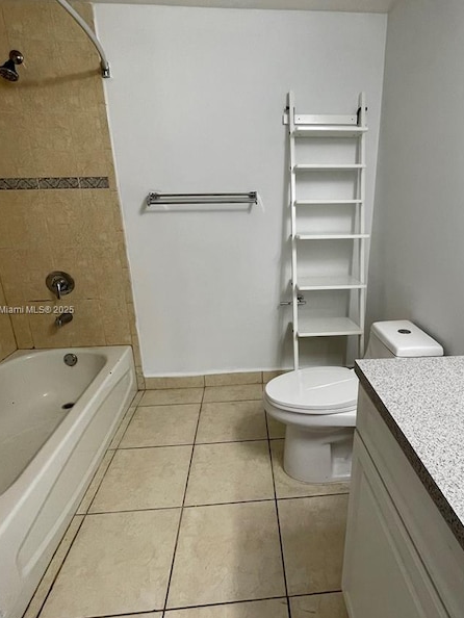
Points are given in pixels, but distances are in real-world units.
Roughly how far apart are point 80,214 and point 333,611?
2194 mm

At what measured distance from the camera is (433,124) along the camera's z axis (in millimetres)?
1371

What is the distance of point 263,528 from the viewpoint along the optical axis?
138 centimetres

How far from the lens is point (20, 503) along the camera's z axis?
47.9 inches

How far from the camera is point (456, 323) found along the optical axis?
4.10ft

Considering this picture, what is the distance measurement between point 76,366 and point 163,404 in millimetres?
597

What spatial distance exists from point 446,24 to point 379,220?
0.91m

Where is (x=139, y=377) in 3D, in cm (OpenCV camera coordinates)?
(-60, 46, 244)

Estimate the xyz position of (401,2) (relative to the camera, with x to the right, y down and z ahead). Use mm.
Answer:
(816, -1465, 1586)

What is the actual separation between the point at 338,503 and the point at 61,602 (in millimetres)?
1049

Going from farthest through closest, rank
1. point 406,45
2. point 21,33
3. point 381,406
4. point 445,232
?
point 21,33 → point 406,45 → point 445,232 → point 381,406

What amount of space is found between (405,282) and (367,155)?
0.83m

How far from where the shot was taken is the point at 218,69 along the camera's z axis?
1.87m

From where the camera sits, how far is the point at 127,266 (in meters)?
2.22

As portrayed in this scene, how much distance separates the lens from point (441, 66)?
129 centimetres

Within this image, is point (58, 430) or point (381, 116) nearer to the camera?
point (58, 430)

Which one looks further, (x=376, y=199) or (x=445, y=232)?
(x=376, y=199)

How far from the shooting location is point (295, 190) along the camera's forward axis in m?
2.01

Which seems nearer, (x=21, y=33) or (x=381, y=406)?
(x=381, y=406)

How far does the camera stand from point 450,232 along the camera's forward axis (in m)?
1.27

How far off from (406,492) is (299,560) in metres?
0.85

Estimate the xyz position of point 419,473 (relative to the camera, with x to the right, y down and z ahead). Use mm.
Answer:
(313, 273, 542)

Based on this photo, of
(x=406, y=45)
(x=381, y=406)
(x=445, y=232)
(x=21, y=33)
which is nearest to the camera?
(x=381, y=406)
